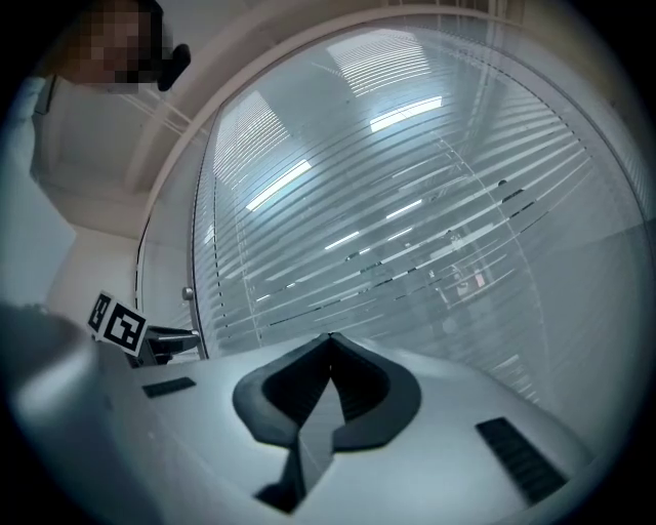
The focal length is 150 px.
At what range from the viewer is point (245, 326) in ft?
0.765

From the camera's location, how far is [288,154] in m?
0.263

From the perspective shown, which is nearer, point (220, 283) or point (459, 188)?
point (459, 188)

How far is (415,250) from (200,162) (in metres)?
0.760

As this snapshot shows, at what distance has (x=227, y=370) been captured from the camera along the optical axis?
0.225 meters

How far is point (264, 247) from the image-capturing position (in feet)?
0.795

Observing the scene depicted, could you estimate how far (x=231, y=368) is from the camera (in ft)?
0.736

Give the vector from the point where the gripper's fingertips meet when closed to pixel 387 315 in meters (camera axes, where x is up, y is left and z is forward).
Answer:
(-0.008, -0.072, 0.052)

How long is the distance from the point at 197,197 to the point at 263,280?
0.403 metres

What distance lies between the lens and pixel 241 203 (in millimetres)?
289

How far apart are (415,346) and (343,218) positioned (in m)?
0.173

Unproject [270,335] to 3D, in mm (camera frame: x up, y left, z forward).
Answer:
(-114, 88, 212)

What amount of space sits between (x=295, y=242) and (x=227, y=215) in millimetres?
209

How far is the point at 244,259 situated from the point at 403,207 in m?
0.262

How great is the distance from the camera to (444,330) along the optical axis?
5.21 inches

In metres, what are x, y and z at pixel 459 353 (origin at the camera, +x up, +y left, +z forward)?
(-0.099, -0.139, 0.120)

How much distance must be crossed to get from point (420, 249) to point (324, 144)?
0.766ft

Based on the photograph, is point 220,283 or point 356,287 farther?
point 220,283

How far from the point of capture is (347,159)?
0.211 m

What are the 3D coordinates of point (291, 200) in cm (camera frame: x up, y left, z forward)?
(9.7, 6.0, 23.8)

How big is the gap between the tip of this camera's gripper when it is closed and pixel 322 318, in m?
0.083

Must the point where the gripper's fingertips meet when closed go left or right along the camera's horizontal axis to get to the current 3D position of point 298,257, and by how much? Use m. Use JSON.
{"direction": "left", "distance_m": 0.035}

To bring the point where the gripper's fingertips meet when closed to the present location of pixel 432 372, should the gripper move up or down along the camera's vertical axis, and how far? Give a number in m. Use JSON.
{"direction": "down", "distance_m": 0.076}

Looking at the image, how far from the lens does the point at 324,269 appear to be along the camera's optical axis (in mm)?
197
